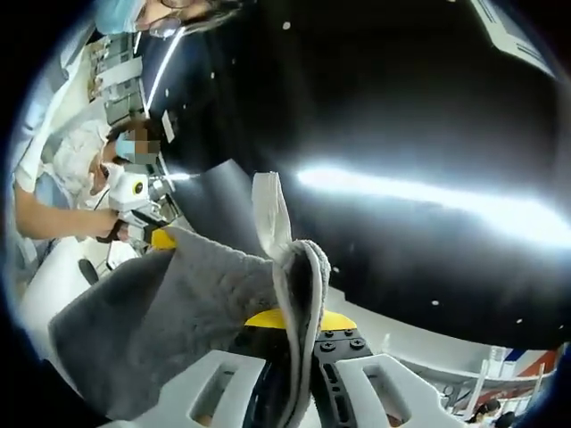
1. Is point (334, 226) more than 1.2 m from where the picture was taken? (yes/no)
Yes
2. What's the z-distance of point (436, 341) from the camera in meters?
1.81 m
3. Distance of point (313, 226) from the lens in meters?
2.66 m
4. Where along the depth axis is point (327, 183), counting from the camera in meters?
1.99 m
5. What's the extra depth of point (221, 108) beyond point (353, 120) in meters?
0.86 m
